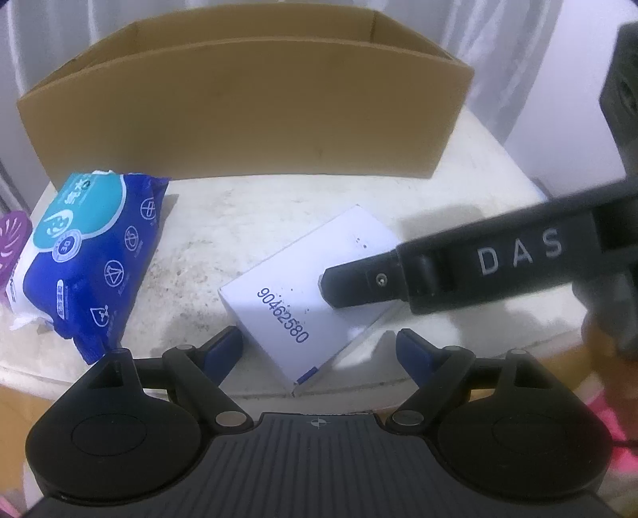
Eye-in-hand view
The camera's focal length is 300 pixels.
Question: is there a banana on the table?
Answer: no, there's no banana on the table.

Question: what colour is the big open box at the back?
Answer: it's brown.

Question: How far away does the spot at column 510, row 383 sit from the point where this was shot? Measure in mm. Leave out the unit.
Answer: 68

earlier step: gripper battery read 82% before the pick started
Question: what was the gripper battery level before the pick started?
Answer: 82%

Question: Measured from the camera, is the open cardboard box at column 247, row 112 farther than the white box at column 303, row 279?
Answer: Yes.

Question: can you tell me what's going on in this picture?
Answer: a gripper is over a worn white table with a small white box, a blue and white packet and an open cardboard box on it, while a black arm marked das reaches in from the right.

